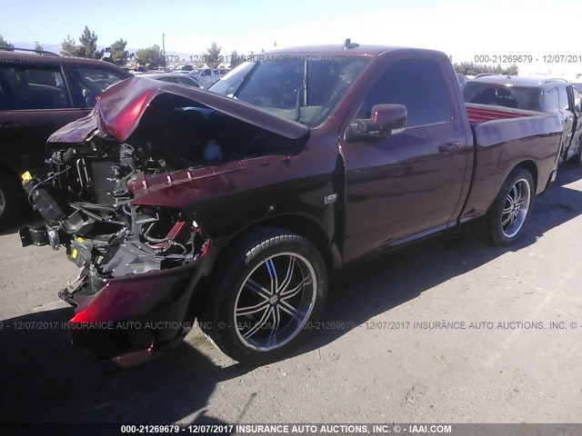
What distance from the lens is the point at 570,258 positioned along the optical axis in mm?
4723

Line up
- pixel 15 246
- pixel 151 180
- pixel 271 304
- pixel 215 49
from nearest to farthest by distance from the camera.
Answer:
pixel 151 180, pixel 271 304, pixel 15 246, pixel 215 49

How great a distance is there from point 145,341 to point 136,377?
1.71ft

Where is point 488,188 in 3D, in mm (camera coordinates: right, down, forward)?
(1922, -287, 4352)

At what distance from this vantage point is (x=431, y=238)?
13.1ft

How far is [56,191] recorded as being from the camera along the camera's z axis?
3.36 metres

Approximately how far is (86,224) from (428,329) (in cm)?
258

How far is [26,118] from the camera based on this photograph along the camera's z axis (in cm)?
505

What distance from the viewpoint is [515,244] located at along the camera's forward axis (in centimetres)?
506

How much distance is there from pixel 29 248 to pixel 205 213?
3111 millimetres

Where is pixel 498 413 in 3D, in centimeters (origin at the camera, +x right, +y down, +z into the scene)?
(119, 112, 256)

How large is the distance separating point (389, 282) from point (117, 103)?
2673mm

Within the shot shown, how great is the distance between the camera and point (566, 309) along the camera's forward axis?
3.71 meters

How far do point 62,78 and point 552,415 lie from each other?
589 cm

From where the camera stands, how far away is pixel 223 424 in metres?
2.43

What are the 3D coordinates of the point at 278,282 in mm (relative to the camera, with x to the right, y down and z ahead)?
(-81, 429, 2955)

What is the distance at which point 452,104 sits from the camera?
153 inches

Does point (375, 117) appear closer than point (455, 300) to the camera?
Yes

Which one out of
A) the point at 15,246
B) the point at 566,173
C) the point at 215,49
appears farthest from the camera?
the point at 215,49

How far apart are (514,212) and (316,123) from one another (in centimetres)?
310

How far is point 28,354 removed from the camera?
9.62 feet

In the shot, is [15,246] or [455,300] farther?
[15,246]
